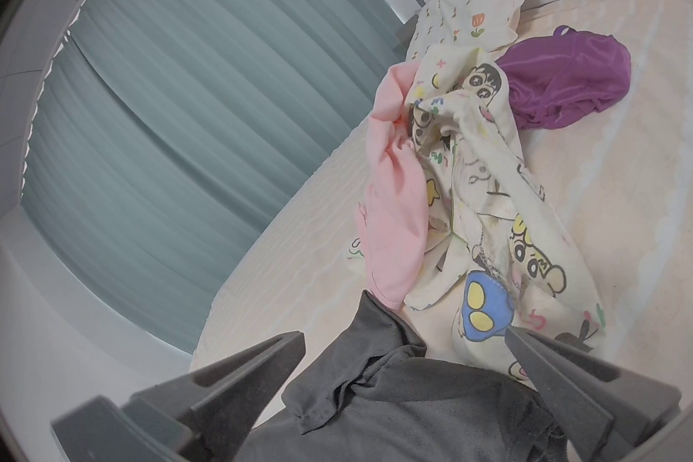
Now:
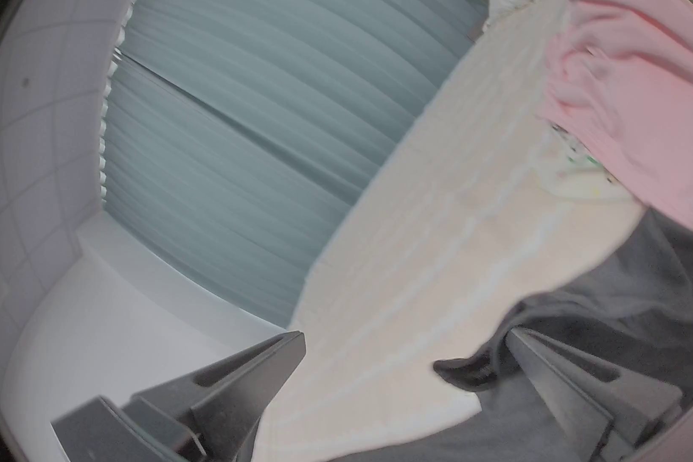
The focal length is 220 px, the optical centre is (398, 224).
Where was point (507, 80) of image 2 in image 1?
hidden
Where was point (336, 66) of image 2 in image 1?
[261, 95]
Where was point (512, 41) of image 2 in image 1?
hidden
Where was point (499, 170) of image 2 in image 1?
[340, 238]
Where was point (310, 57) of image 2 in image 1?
[239, 82]
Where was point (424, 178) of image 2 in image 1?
[306, 228]
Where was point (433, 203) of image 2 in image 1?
[303, 253]
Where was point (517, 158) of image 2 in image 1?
[351, 231]
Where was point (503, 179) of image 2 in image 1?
[339, 246]
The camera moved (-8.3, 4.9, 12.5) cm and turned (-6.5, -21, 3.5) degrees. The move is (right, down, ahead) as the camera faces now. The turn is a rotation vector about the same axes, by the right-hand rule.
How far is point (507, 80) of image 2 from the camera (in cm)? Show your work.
In image 1: hidden, so can't triangulate
Depth by eye ≈ 34.7 cm
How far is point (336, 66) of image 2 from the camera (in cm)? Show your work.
In image 1: (261, 95)
Lens distortion: too large to triangulate
Depth by eye ≈ 104.3 cm
